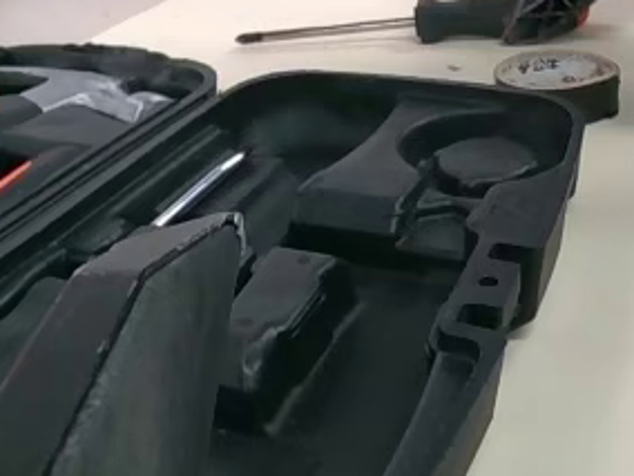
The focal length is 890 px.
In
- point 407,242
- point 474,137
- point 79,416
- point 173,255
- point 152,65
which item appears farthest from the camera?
point 152,65

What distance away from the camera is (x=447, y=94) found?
32.2 centimetres

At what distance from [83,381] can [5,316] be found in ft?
0.604

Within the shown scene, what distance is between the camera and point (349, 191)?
0.271 meters

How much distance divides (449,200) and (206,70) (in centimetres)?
14.0

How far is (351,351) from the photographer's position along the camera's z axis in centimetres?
23.1

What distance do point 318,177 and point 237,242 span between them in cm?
17.1

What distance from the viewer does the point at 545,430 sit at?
202mm

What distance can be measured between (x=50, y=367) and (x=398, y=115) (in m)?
0.258

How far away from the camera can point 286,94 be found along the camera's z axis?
34.4cm

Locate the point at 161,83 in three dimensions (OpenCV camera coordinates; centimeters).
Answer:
(-6.2, -6.4, 37.4)

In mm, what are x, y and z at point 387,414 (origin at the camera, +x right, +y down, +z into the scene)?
(17, 41, 209)

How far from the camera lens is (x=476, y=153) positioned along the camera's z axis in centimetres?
29.6

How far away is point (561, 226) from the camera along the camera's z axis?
25.0cm

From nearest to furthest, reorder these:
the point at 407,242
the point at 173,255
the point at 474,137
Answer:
the point at 173,255
the point at 407,242
the point at 474,137

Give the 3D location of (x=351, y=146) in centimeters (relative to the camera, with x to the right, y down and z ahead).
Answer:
(1.3, -3.4, 32.8)

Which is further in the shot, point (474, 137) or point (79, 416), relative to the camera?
point (474, 137)

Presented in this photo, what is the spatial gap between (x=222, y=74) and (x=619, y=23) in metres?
0.203

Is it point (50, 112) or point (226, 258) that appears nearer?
point (226, 258)

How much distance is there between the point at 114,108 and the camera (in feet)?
1.162

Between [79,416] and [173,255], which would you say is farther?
[173,255]

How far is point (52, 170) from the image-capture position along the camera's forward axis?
296mm

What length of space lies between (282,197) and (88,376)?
0.219 m
